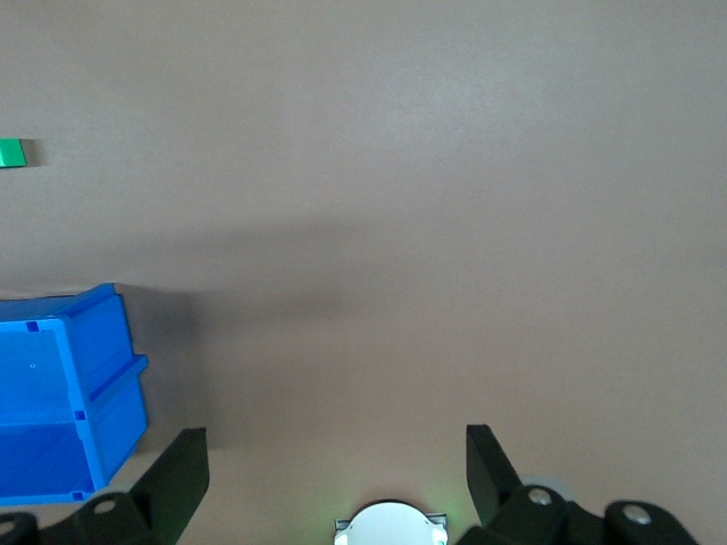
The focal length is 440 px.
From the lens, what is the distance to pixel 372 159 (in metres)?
0.583

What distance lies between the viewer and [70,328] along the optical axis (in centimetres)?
51.1

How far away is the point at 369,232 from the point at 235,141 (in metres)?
0.216

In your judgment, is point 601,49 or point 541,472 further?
point 541,472

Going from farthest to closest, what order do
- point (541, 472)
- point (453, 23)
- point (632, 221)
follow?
point (541, 472) > point (632, 221) > point (453, 23)

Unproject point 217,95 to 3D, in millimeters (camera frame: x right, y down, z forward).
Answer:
(-193, -232, 567)

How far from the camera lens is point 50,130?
0.586 meters

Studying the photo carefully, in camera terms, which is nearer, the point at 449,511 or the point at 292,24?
the point at 292,24

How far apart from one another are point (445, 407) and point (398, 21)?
21.39 inches

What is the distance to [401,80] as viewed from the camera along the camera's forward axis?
1.821ft

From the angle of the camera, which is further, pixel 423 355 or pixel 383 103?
pixel 423 355

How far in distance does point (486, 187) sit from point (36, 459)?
0.738m

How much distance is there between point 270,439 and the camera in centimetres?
70.7

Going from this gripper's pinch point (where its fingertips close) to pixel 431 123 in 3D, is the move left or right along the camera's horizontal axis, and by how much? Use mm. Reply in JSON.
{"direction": "right", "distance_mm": 95}

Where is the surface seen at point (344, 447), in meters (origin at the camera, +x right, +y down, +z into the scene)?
(-0.035, 0.280, 0.706)

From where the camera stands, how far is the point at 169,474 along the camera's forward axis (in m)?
0.120

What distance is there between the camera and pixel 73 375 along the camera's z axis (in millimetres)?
512

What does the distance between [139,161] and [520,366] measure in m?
0.617

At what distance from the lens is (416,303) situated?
2.086 feet

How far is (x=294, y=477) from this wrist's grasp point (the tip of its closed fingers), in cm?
63.5

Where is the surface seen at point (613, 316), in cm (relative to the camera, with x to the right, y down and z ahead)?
(35.8, 6.1, 63.2)

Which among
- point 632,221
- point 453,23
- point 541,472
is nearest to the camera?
point 453,23

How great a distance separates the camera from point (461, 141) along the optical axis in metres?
0.572

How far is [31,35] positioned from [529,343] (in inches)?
30.92

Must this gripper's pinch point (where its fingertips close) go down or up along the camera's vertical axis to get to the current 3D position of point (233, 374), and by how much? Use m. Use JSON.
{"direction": "down", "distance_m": 0.094}

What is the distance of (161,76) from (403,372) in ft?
1.729

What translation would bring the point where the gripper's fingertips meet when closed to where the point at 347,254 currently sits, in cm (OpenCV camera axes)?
(-1.6, -8.7, 45.6)
